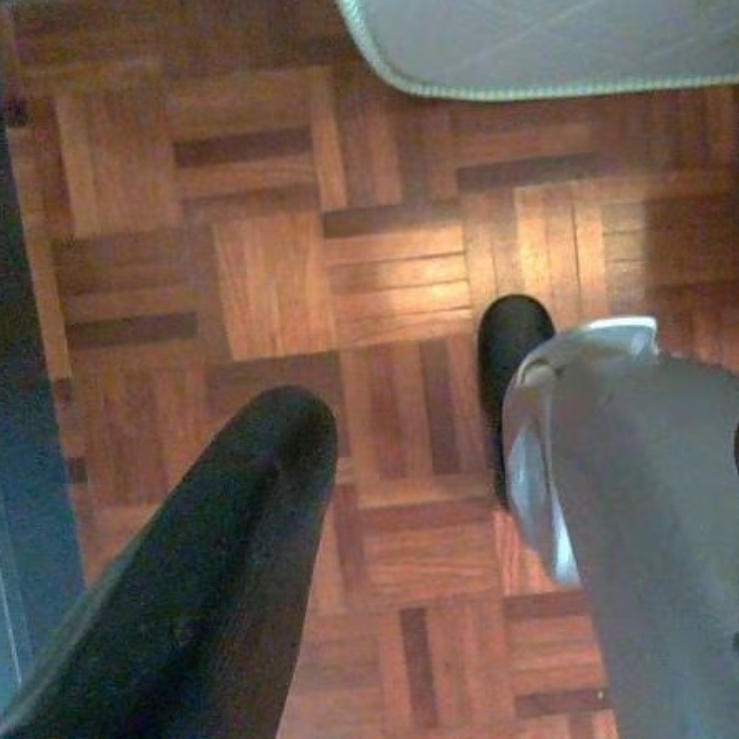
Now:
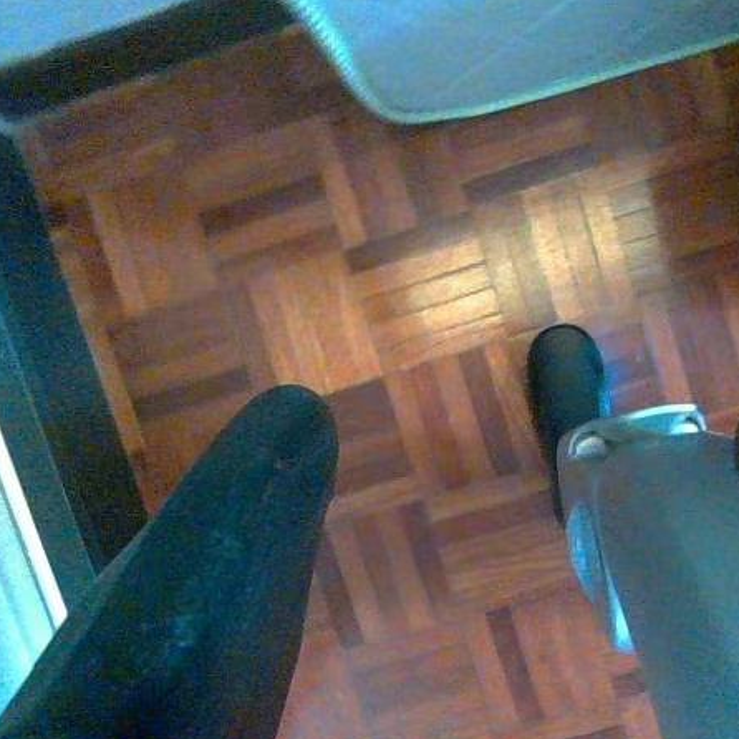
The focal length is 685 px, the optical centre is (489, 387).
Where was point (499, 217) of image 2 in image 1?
[487, 210]
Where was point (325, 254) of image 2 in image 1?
[301, 212]
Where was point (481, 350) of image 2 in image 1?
[443, 342]
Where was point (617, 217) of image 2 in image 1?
[606, 234]
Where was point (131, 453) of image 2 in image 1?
[55, 381]
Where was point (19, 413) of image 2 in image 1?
out of view
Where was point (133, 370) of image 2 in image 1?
[73, 294]
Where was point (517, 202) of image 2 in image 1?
[508, 199]
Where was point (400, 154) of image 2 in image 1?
[397, 124]
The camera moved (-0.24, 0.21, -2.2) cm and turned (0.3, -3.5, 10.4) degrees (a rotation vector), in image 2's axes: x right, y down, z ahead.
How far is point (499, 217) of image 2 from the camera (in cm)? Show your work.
In image 1: (487, 210)
Lens distortion: small
Without the rotation = (487, 210) rotated by (-0.3, 3.5, -10.4) degrees = (497, 213)
Shift in y = 213 - 217 = -4 px, too small to triangulate
Estimated depth ≈ 62.6 cm
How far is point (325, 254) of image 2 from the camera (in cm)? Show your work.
In image 1: (301, 212)
Lens distortion: small
Without the rotation = (301, 212) rotated by (-0.3, 3.5, -10.4) degrees = (318, 251)
Shift in x = 318 - 325 = -7 px, too small to triangulate
Estimated depth ≈ 63.6 cm
